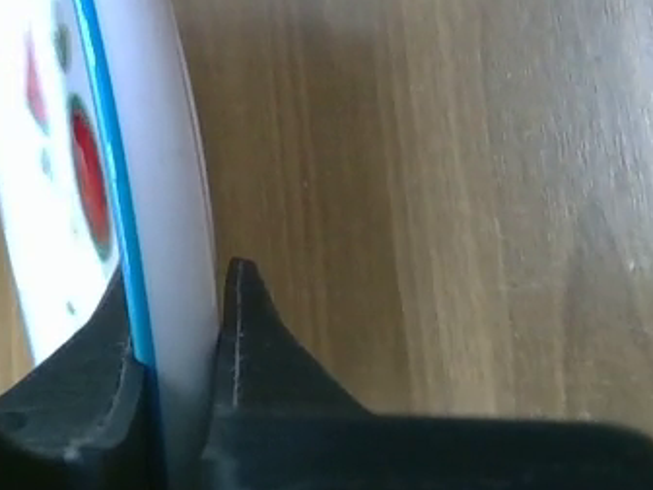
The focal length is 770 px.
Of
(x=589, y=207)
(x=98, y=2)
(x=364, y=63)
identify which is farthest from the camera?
(x=364, y=63)

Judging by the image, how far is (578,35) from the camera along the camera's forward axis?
0.728 feet

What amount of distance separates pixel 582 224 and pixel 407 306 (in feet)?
0.177

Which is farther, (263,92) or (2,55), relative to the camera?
(263,92)

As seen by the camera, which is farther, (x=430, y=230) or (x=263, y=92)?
(x=263, y=92)

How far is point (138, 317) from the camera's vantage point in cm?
9.0

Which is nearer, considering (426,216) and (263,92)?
(426,216)

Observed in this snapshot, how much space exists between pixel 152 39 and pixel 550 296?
0.157m

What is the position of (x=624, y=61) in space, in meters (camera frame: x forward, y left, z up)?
(0.217, -0.081, 0.051)

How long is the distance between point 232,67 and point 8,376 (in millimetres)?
148

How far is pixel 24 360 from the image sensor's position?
11.30 inches

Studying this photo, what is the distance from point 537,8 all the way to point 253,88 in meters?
0.093

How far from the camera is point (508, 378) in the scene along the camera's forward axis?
0.733 ft

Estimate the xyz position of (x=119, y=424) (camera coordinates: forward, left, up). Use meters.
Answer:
(0.072, 0.020, -0.017)

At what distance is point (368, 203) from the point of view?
0.790 feet

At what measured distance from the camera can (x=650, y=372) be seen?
8.31 inches

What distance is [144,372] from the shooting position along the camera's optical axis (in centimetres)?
9.0

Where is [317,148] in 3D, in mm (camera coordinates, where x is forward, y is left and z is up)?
(249, 3, 31)

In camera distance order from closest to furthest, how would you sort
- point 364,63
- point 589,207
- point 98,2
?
point 98,2 < point 589,207 < point 364,63

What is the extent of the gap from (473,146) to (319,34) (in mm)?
64

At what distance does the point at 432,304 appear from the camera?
0.232m

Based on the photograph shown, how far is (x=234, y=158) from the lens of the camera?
0.259 metres
